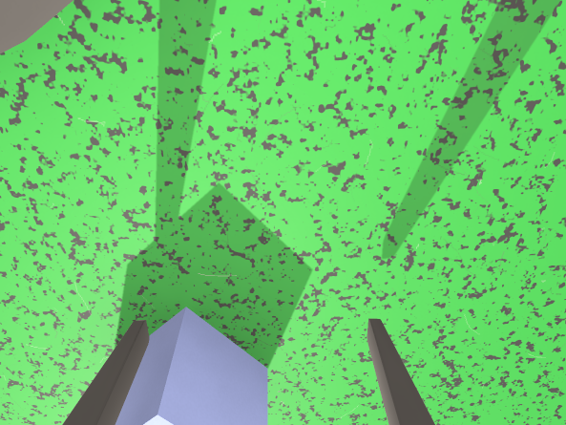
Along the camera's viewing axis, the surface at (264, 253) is 0.143 metres out.
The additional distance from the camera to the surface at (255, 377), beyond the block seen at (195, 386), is 0.027 metres.
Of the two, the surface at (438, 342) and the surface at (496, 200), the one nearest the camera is the surface at (496, 200).
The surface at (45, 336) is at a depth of 0.159 metres.
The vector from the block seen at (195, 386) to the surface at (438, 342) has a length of 0.094 metres.
